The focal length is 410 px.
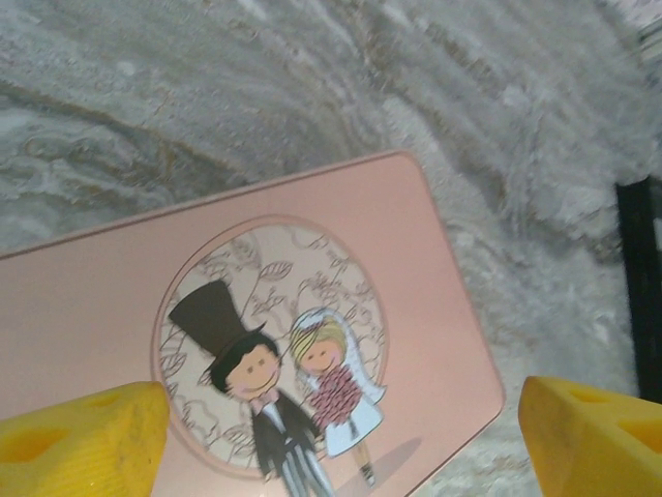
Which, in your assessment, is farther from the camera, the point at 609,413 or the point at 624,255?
the point at 624,255

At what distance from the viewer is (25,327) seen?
14.4cm

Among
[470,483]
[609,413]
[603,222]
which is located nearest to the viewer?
[609,413]

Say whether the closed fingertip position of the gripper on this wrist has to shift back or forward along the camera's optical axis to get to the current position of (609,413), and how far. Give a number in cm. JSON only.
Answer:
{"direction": "back", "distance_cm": 2.2}

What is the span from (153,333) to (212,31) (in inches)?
9.21

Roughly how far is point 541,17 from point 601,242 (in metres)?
0.31

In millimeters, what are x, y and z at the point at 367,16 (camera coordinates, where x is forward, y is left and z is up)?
(376, -30, 217)

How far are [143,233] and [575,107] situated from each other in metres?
0.57

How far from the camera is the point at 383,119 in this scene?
1.186ft

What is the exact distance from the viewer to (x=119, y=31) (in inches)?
10.30

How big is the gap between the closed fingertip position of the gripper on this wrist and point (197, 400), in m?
0.10

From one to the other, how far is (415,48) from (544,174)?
0.21 metres

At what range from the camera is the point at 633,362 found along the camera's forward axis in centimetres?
49.6

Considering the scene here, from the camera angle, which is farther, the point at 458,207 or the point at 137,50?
the point at 458,207

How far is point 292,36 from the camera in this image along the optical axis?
0.33 metres

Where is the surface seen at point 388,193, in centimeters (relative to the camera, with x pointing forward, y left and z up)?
(23.9, -3.1, 3.3)

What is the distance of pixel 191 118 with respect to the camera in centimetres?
27.6

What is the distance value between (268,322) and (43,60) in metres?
0.21

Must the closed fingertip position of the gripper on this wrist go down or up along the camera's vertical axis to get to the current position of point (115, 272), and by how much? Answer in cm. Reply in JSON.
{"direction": "up", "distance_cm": 2.6}

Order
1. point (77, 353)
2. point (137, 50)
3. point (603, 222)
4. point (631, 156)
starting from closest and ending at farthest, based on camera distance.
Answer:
point (77, 353)
point (137, 50)
point (603, 222)
point (631, 156)

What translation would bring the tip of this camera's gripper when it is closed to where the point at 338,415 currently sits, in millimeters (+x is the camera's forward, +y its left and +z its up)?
(106, 0, -47)

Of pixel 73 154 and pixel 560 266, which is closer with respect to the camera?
pixel 73 154

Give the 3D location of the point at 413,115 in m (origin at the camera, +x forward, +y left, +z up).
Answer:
(0.382, -0.073, 0.126)

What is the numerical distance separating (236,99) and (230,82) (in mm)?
14

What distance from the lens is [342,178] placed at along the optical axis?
22.4cm

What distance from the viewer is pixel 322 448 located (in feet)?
0.63

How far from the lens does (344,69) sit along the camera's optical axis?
13.80 inches
